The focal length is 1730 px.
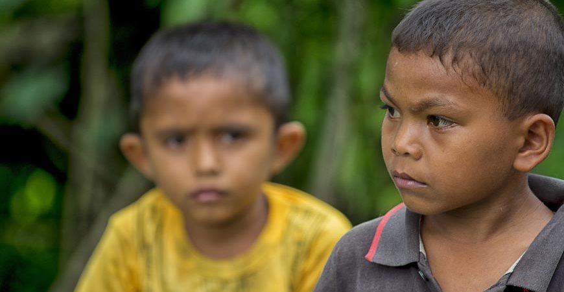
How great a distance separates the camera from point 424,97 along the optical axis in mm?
3467

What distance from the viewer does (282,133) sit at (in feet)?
20.1

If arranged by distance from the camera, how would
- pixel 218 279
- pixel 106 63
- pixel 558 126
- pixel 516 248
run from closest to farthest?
1. pixel 516 248
2. pixel 218 279
3. pixel 558 126
4. pixel 106 63

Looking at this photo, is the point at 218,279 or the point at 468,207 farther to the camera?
the point at 218,279

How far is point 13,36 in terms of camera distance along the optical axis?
8.19 meters

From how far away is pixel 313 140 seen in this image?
7.63m

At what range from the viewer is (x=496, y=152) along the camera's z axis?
3.53m

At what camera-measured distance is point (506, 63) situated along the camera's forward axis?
3.45 metres

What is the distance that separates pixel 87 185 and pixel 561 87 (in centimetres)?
487

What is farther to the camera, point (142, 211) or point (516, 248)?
point (142, 211)

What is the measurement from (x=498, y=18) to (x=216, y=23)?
297cm

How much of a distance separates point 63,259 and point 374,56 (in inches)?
79.8

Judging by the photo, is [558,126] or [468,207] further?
[558,126]

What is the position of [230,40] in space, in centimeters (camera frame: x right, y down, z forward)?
(-18, -38, 619)

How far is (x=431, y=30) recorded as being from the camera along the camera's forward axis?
11.4ft

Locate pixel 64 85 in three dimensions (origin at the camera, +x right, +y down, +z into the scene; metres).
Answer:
(-1.04, -0.29, 8.28)

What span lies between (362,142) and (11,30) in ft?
6.30

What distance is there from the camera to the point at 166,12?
7.41 metres

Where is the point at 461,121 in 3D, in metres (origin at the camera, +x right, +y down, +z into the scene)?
(0.36, -0.05, 3.47)

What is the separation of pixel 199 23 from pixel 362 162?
123cm

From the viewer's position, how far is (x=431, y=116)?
351 centimetres

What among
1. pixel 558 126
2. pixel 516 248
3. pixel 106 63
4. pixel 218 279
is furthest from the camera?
pixel 106 63

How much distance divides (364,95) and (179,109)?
1715 mm
